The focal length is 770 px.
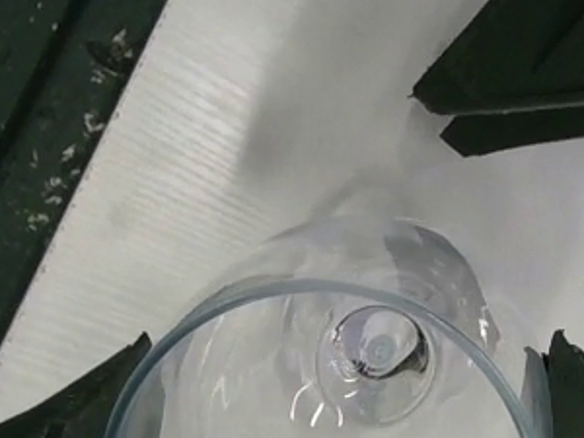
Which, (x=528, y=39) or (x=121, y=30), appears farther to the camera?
(x=121, y=30)

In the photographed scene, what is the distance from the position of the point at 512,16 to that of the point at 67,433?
0.550ft

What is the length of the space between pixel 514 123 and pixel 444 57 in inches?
3.44

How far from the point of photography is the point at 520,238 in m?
0.360

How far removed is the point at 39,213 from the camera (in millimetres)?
289

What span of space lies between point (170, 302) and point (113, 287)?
22 millimetres

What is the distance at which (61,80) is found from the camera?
29.4 centimetres

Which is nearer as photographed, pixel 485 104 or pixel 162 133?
pixel 485 104

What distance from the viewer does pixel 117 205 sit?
296 mm

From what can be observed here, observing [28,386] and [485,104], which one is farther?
[28,386]

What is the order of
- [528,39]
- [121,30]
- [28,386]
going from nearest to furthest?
1. [528,39]
2. [28,386]
3. [121,30]

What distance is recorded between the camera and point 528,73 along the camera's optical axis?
216 mm

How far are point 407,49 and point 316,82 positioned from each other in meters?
0.049

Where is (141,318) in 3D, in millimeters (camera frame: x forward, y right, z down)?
(297, -56, 38)

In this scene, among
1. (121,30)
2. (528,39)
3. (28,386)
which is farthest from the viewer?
(121,30)

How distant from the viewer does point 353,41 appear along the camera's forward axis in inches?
13.18

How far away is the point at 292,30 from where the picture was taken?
325 mm

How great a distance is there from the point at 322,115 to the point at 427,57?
6.0 cm

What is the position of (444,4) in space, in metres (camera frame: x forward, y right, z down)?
(0.352, 0.071, -0.099)

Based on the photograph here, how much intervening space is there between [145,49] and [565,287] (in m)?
0.225

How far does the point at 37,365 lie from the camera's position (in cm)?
28.3

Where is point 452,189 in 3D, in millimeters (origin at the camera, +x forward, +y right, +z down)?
(348, 74, -13)

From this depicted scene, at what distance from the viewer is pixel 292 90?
0.323 m
